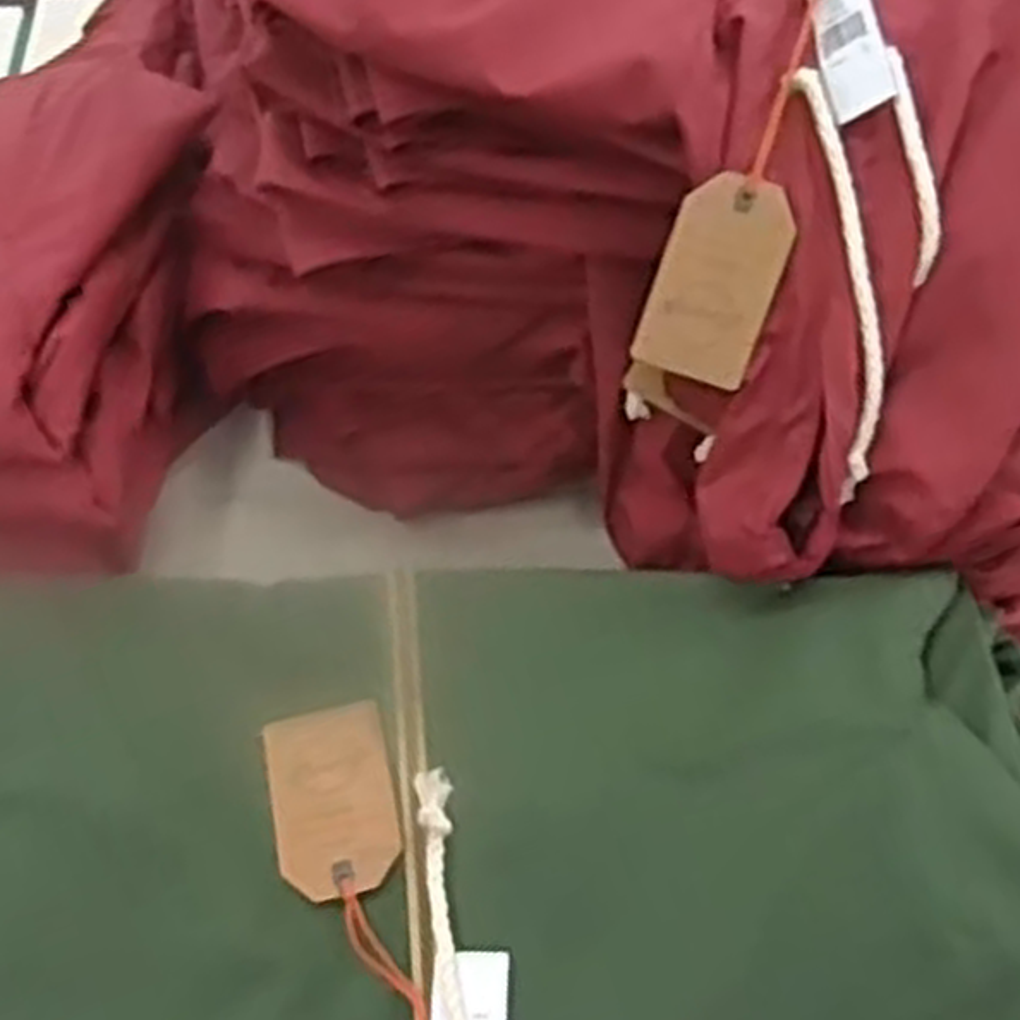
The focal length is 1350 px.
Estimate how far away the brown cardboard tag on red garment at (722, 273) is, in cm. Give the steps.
Endpoints: (741, 172), (658, 403)
Physical size ≈ 12.6 cm
Apparent size = √((741 − 658)² + (403 − 172)²) = 245 px
Depth = focal length × physical size ÷ apparent size = 1350 × 12.6 ÷ 245 = 69.4 cm
